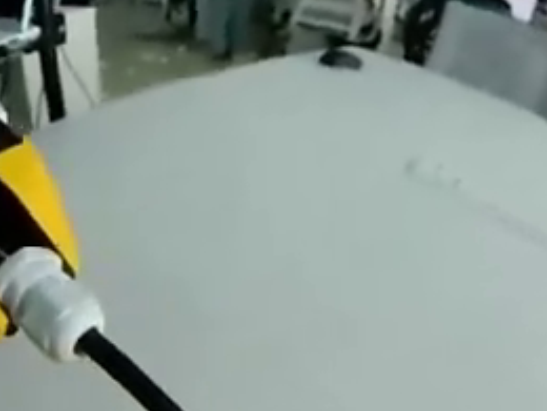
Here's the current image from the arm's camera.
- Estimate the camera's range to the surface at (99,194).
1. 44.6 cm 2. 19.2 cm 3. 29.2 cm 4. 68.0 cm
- 1
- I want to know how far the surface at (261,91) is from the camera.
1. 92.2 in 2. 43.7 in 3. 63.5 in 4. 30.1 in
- 4
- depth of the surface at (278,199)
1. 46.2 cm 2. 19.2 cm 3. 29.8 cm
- 1
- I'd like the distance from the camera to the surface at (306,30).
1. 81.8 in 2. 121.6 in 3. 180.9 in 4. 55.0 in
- 2
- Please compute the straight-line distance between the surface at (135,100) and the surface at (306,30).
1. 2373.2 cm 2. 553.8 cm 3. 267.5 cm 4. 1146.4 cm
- 3
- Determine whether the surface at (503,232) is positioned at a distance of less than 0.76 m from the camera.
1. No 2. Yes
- 2
